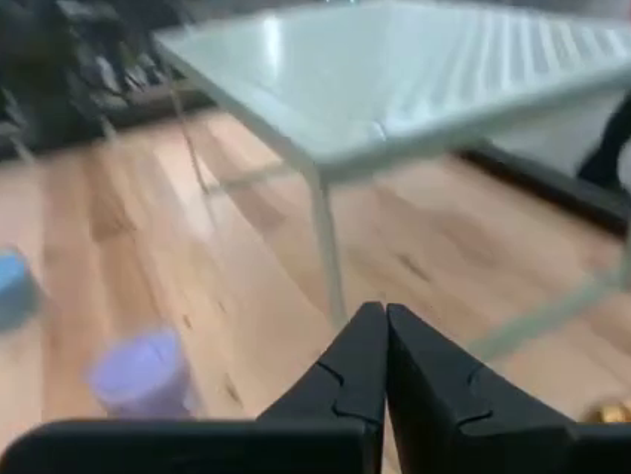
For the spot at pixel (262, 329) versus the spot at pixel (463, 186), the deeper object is the spot at pixel (463, 186).
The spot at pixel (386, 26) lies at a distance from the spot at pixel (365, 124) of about 20 centimeters.
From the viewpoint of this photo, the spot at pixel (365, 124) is 19 centimeters away.
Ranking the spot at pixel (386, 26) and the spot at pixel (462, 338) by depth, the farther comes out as the spot at pixel (386, 26).
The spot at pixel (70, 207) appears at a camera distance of 51 centimeters.
